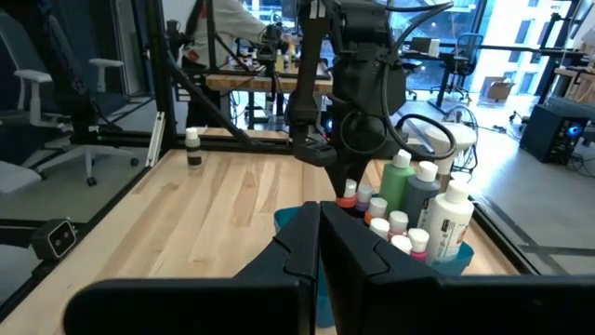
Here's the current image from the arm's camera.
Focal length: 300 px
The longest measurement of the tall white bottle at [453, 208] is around 114 mm.
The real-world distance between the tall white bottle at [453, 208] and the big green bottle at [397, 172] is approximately 108 mm.
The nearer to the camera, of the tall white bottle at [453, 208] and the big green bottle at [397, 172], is the tall white bottle.
